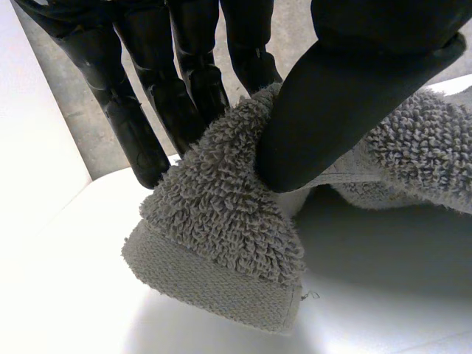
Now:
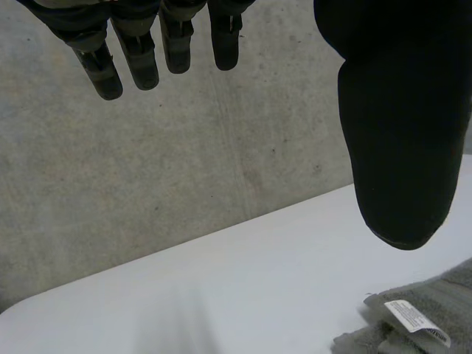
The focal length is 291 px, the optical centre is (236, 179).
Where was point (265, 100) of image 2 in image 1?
out of view
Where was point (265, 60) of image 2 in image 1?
out of view
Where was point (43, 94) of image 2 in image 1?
out of view
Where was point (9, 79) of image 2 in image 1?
out of view
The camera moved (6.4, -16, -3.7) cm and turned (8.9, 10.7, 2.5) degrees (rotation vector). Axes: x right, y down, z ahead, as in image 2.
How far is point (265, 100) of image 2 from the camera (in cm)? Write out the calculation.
Match in image 1: out of view, so can't triangulate
Depth by eye ≈ 69.2 cm
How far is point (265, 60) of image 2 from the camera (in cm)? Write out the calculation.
Match in image 1: out of view, so can't triangulate
Depth by eye ≈ 67.4 cm
